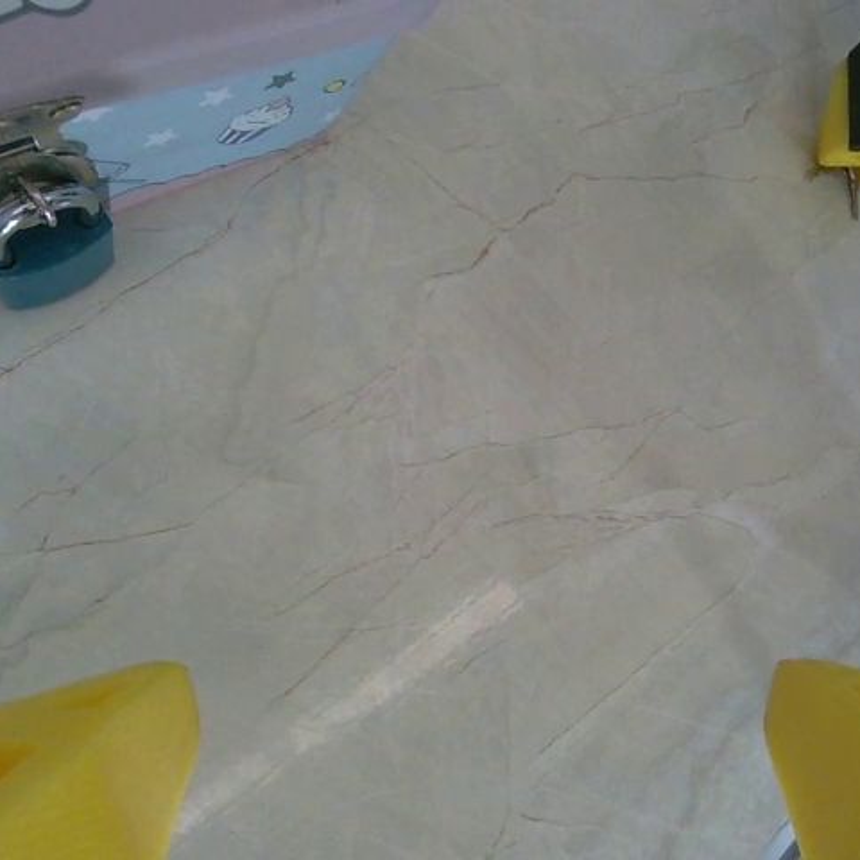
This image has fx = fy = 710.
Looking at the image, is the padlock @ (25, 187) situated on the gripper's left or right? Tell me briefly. Relative to the end effector, the padlock @ (25, 187) falls on the left.
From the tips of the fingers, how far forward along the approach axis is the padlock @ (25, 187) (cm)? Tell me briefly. Looking down the gripper's axis, the fingertips are behind the padlock @ (25, 187) by 5.5 cm.
